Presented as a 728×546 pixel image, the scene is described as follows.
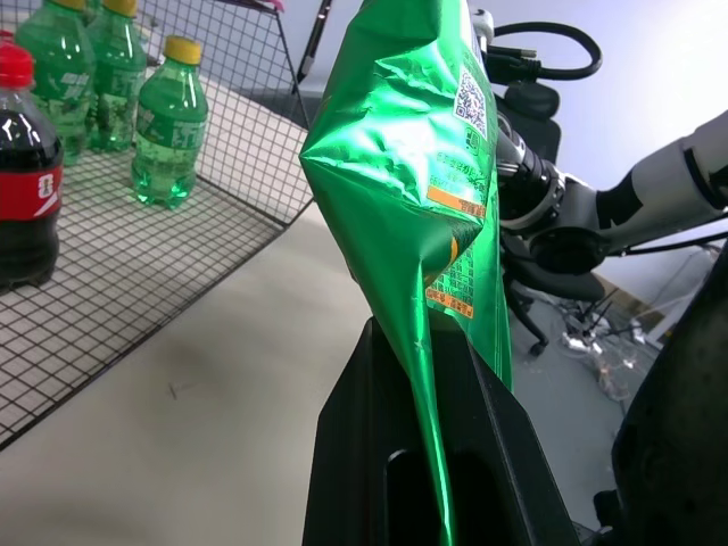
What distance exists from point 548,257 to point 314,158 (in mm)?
367

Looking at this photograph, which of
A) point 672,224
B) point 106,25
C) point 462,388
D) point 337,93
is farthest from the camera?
point 106,25

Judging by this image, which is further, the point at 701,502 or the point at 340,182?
the point at 701,502

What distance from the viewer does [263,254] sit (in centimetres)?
44.7

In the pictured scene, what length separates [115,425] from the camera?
0.844 feet

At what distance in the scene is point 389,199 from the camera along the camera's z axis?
3.23 inches

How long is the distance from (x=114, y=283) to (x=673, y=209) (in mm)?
431

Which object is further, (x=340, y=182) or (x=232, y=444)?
(x=232, y=444)

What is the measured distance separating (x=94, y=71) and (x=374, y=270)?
1.414 ft

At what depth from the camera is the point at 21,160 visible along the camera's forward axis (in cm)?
24.9

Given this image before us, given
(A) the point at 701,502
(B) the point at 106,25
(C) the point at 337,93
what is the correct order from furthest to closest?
(B) the point at 106,25
(A) the point at 701,502
(C) the point at 337,93

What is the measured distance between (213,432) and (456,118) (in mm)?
248

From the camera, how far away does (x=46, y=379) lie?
260 millimetres

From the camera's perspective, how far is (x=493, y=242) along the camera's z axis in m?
0.144

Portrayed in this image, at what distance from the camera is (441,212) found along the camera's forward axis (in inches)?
3.80

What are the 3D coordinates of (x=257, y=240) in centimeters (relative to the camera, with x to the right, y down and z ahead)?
(-10.9, -3.8, 46.1)

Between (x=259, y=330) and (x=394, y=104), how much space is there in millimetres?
294

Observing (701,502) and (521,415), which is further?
(701,502)

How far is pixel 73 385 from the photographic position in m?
0.265

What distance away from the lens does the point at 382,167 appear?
8.8 centimetres

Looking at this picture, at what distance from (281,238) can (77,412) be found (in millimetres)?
269

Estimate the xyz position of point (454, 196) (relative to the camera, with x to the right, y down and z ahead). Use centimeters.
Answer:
(2.1, -1.9, 10.4)

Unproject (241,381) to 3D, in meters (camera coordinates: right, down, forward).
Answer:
(-0.087, 0.075, 0.318)
